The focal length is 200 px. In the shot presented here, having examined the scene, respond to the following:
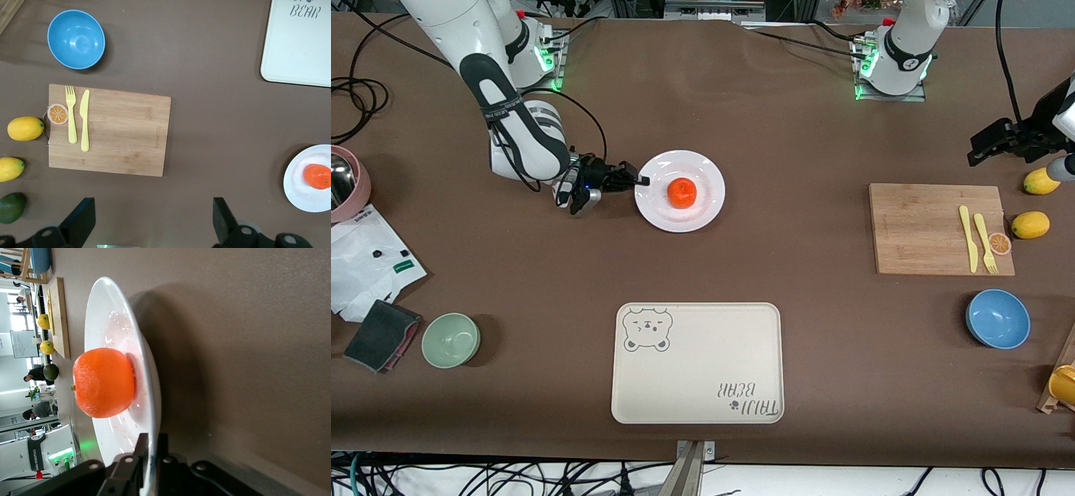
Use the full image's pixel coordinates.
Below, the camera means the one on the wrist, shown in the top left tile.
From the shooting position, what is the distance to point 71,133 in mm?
553

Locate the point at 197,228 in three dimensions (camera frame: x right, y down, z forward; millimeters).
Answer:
(99, 334, 653)

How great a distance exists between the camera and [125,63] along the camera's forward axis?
1.780 feet

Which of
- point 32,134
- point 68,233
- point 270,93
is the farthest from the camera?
point 270,93

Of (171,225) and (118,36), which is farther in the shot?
(171,225)

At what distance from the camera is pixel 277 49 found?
0.559 m

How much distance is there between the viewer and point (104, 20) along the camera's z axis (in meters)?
0.519

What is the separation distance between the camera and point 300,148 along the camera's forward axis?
0.623 metres

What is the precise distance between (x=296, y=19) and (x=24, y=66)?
2.459ft

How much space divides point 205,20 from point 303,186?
0.597 metres

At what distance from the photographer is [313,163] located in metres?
0.631

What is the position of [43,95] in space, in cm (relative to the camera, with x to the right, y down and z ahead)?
(-34.0, -8.3, 54.5)

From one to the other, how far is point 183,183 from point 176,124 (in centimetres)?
18.5

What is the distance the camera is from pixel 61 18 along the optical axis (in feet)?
1.541

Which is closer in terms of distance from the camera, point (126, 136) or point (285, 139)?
point (126, 136)

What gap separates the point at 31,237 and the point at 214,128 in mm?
534

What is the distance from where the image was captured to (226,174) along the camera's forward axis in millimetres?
623
